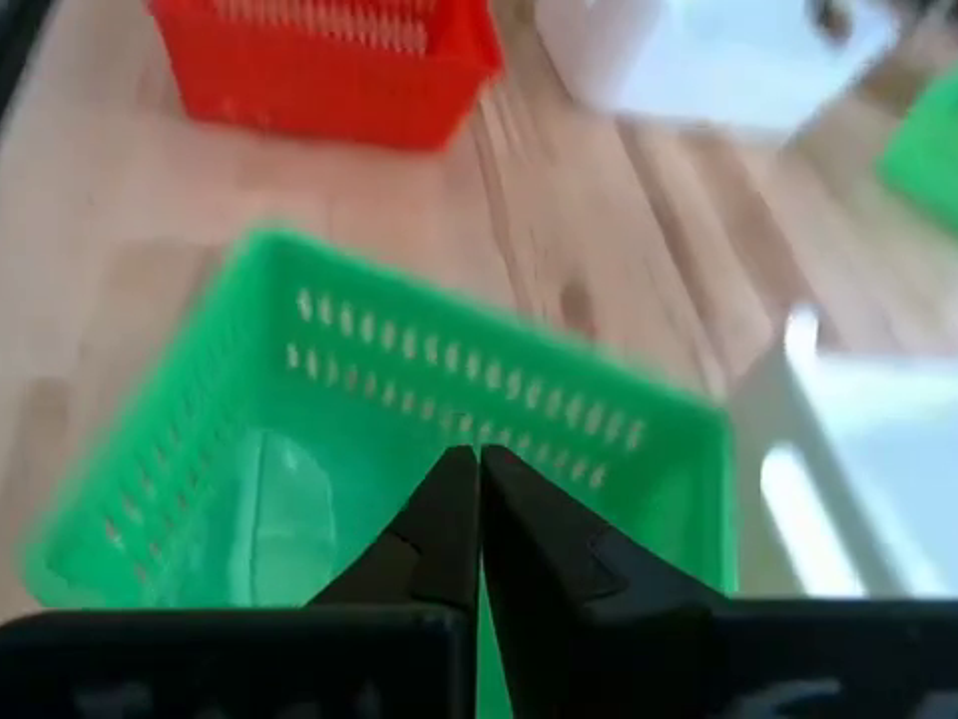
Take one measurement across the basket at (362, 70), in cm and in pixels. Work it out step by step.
Actual size ~ 14.7 cm
Edges: (176, 74), (493, 74)
Size in pixels = 493 - 176 = 317 px
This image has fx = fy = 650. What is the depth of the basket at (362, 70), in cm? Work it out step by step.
Depth = focal length * actual size / size in pixels = 650 * 14.7 / 317 = 30.1 cm
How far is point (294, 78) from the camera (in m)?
0.300
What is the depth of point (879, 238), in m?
0.418
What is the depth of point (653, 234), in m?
0.359
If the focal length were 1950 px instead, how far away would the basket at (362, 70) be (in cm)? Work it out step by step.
Depth = focal length * actual size / size in pixels = 1950 * 14.7 / 317 = 90.4 cm
